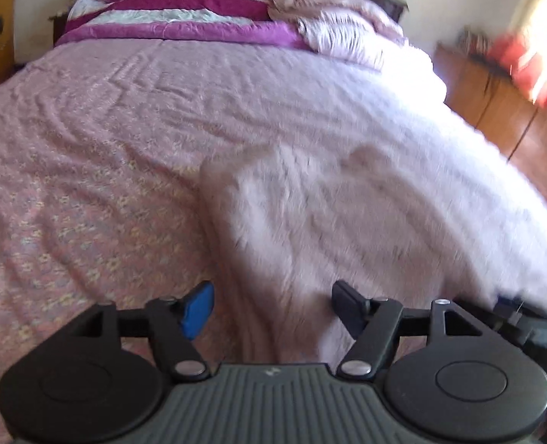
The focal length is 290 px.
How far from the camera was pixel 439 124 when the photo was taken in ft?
2.60

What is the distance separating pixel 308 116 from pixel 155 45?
0.69 meters

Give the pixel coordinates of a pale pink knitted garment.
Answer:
(307, 219)

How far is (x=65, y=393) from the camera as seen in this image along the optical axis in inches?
1.64

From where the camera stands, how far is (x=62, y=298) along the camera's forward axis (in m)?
0.16

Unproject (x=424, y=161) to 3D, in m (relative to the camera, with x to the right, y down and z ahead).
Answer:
(0.277, -0.110, 0.462)

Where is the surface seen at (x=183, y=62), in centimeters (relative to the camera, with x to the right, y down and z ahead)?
(-23.4, -41.4, 62.9)

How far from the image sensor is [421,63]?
3.822 feet

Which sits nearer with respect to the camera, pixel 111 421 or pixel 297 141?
pixel 111 421

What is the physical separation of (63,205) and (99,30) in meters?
1.06

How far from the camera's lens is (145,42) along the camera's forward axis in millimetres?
790

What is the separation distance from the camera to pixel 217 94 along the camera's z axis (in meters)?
0.48

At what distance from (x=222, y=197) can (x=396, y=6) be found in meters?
2.39

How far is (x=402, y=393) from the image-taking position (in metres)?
0.05

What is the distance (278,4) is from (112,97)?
1196 millimetres

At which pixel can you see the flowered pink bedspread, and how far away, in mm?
[78, 211], 216 mm

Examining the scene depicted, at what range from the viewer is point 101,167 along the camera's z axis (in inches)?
10.30

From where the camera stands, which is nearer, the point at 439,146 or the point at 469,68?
the point at 439,146

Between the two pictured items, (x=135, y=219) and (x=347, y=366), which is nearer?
(x=347, y=366)
